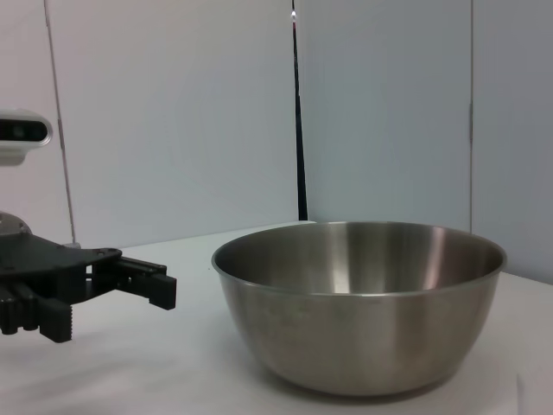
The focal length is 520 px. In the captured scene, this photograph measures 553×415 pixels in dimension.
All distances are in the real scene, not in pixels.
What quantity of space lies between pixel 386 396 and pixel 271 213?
2.081ft

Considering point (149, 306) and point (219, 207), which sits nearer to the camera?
point (149, 306)

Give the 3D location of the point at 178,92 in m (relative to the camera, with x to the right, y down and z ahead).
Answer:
(-0.173, -0.193, 0.872)

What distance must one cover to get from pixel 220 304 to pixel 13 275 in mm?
300

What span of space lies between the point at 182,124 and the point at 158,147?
5.7cm

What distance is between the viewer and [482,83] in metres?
0.631

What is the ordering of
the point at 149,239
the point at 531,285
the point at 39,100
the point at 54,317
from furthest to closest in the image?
the point at 149,239
the point at 39,100
the point at 531,285
the point at 54,317

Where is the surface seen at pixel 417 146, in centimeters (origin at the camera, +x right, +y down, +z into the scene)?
(19.1, -8.8, 74.1)

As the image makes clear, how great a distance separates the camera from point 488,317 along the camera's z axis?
506 millimetres

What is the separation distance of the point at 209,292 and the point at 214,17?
1.606 ft

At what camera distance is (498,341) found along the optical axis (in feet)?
1.499

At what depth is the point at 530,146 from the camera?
0.588 meters

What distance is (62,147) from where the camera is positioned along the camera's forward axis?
800mm

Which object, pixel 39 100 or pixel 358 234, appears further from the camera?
pixel 39 100

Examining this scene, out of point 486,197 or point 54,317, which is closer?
point 54,317

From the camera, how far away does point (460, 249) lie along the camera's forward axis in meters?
0.428

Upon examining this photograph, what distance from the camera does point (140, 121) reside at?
33.44 inches

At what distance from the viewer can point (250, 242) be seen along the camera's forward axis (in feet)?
1.561

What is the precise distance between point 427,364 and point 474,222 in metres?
0.364

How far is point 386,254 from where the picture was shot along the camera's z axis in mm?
487

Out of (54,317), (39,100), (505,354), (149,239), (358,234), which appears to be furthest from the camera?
(149,239)

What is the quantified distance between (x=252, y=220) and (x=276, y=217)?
1.95 inches

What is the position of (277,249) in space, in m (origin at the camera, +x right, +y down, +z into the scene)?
(-0.004, 0.039, 0.495)
